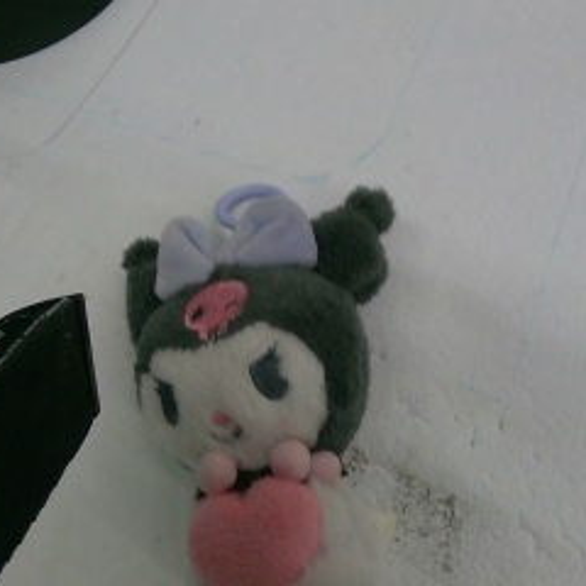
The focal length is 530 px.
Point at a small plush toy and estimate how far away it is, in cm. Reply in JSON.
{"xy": [247, 328], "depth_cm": 12.9}
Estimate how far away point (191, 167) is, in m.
0.214
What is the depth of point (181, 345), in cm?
13.3
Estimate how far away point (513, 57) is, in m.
0.220
